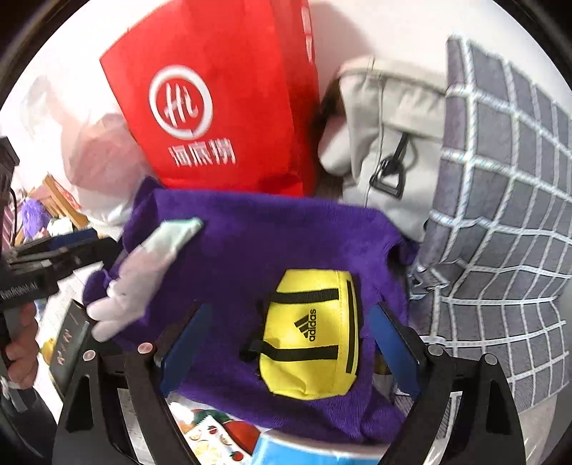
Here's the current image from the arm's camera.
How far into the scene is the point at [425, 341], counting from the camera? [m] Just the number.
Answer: 0.13
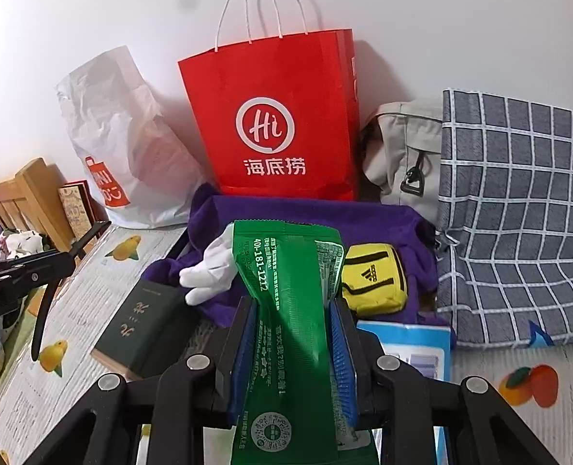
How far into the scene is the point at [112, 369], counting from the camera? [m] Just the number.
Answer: 0.25
